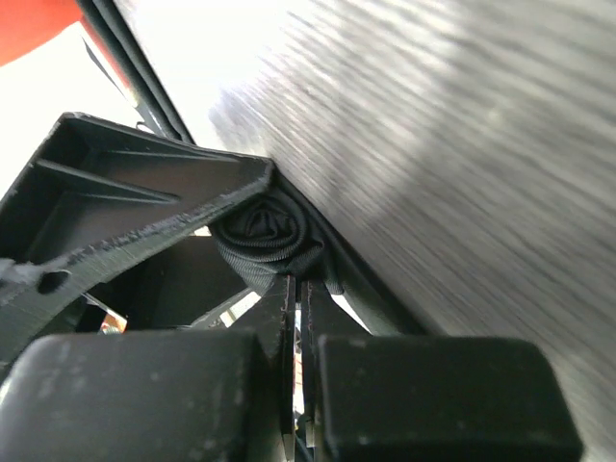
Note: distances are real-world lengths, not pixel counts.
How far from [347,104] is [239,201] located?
0.246 ft

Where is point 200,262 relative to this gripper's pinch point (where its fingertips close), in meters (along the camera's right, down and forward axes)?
(-0.055, -0.001, 0.051)

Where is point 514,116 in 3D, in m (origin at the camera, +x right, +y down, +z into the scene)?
(0.023, -0.013, 0.042)

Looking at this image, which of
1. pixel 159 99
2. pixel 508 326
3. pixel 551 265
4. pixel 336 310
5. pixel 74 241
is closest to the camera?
pixel 551 265

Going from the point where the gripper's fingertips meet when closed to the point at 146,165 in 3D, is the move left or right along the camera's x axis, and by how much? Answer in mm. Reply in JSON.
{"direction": "left", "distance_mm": 60}

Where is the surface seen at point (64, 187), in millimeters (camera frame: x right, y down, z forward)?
(-90, -16, 138)

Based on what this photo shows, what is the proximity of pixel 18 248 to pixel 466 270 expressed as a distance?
0.136 metres

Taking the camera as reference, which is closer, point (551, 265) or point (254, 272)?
point (551, 265)

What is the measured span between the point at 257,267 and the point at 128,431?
4.27 inches

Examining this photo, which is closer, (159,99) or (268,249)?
(268,249)

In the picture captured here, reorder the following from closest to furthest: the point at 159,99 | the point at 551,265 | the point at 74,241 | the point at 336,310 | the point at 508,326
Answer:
1. the point at 551,265
2. the point at 508,326
3. the point at 336,310
4. the point at 74,241
5. the point at 159,99

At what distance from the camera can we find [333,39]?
0.063 meters

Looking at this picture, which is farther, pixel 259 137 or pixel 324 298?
pixel 259 137

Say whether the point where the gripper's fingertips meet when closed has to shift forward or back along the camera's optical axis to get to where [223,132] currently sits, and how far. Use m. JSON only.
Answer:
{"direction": "forward", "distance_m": 0.042}

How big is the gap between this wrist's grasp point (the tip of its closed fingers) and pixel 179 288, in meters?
0.079

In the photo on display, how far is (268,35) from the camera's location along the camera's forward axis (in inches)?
3.23

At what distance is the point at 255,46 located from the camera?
0.092 meters

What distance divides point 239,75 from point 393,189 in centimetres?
6.8

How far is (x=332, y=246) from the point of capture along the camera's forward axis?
0.451ft

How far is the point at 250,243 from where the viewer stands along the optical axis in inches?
5.44

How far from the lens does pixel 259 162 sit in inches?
5.63

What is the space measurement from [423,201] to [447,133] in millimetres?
19

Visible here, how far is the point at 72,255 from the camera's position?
115mm

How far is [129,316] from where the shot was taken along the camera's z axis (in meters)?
0.189

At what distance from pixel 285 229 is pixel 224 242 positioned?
2.4 centimetres

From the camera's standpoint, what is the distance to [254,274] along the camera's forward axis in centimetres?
14.2

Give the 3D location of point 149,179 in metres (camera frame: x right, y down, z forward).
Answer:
(-0.060, -0.019, 0.141)
